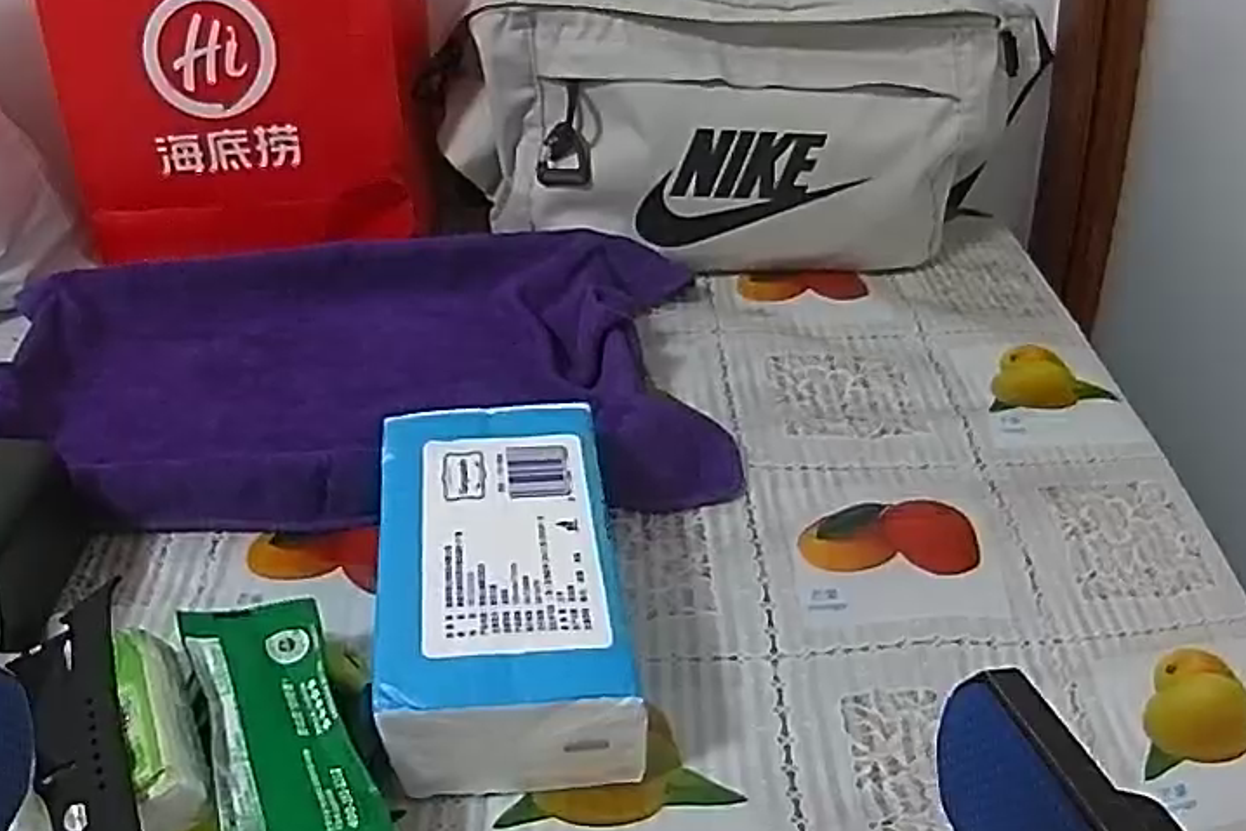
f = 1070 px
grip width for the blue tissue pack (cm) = 8.5
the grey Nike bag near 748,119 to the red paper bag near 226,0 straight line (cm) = 31.8
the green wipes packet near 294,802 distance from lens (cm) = 32.3
